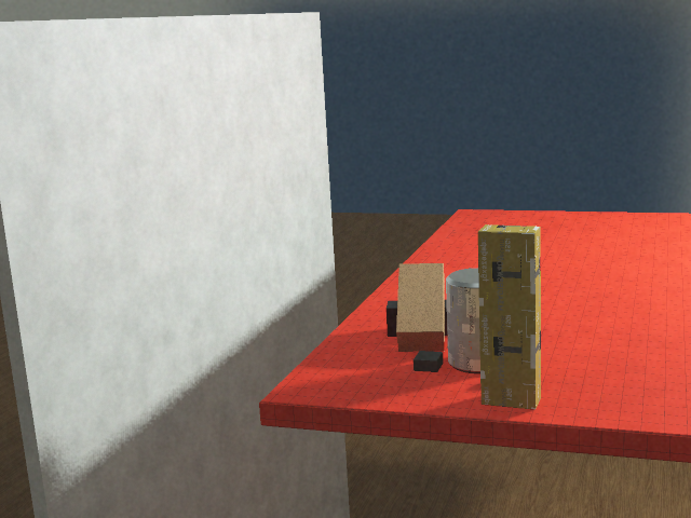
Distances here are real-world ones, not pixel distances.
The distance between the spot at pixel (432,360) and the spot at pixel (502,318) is 0.154 m.
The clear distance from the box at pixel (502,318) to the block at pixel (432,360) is 0.086 m.
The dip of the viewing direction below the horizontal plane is 15 deg.
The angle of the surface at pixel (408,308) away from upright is 56 deg.
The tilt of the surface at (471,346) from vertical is 0 deg.
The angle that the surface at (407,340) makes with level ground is 56 deg.
